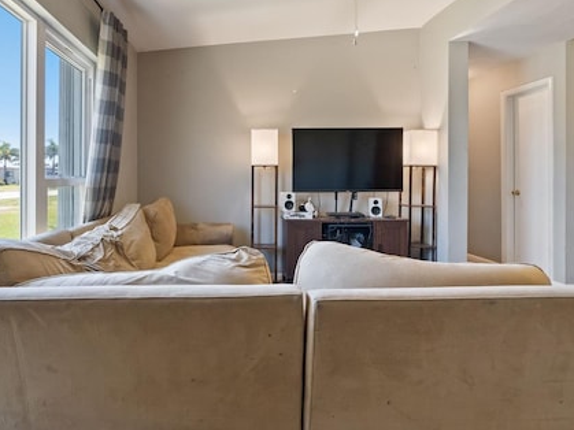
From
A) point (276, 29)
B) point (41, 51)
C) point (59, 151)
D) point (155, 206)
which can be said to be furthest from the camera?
point (276, 29)

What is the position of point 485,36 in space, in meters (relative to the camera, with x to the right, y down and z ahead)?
(1.72, -1.59, 3.63)

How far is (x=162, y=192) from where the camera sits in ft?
13.3

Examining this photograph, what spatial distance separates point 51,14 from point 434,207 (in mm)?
3626

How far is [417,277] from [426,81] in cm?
357

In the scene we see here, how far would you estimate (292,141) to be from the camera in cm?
399

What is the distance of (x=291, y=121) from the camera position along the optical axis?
416 centimetres

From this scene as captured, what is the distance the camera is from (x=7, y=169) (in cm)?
190

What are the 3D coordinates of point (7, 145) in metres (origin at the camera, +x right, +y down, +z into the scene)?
(-1.52, -0.38, 1.88)

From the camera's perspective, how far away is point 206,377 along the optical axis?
932 mm

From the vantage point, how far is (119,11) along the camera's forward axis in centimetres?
295

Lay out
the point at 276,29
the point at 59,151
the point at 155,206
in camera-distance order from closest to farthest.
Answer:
the point at 59,151, the point at 155,206, the point at 276,29

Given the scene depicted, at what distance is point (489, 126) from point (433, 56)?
4.13ft

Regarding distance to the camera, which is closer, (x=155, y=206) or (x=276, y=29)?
(x=155, y=206)

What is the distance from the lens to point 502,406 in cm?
103

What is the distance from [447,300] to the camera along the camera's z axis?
0.98 metres

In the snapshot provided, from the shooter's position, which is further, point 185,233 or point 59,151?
point 185,233

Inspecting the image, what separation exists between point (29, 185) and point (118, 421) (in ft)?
5.73

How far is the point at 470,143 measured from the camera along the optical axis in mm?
4791

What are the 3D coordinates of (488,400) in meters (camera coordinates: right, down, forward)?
(0.48, 0.45, 1.02)

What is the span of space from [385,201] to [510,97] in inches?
70.8

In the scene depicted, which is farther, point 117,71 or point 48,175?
point 117,71

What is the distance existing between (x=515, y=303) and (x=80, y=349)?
1.05 m
